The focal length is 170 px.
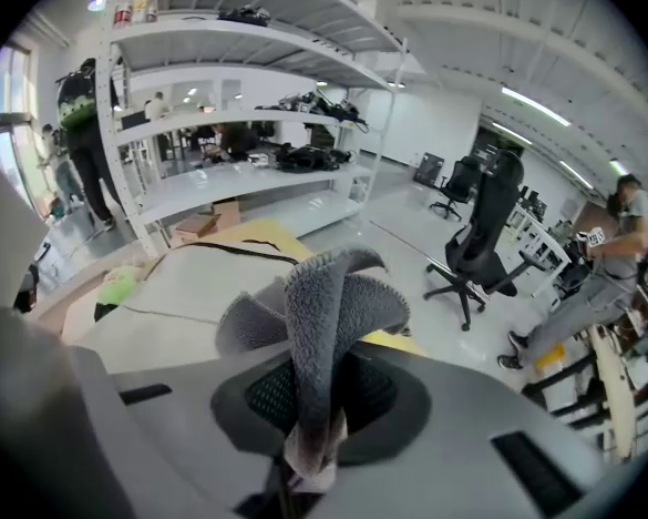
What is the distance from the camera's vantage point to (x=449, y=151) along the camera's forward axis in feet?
10.670

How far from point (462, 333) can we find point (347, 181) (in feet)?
6.841

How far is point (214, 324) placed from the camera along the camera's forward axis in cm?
14.5

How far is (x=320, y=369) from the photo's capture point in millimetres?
72

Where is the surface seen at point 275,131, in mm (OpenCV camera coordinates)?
(-1253, -3266, 3566)

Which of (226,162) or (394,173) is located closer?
(226,162)

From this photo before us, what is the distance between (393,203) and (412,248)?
3.847ft

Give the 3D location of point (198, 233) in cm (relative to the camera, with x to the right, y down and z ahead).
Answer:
(-88.2, -18.1, 101.5)

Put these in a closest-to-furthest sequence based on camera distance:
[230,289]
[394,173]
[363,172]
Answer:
[230,289]
[363,172]
[394,173]

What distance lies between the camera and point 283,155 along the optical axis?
1093 millimetres

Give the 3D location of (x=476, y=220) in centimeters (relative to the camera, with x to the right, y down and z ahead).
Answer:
(100.4, -25.6, 85.5)

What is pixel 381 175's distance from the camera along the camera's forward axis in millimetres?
3309

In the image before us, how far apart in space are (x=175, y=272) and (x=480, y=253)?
132.3 cm

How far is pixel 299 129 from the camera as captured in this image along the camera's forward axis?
323.5 cm

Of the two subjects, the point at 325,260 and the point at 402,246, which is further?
the point at 402,246

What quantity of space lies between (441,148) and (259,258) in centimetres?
530.0

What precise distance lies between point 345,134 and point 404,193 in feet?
6.418

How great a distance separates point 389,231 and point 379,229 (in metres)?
0.126

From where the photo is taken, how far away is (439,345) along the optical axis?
3.119ft

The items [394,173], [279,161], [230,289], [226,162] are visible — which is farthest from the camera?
[394,173]

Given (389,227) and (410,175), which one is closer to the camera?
(389,227)

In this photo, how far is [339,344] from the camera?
0.084 metres

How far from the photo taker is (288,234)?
0.397 meters
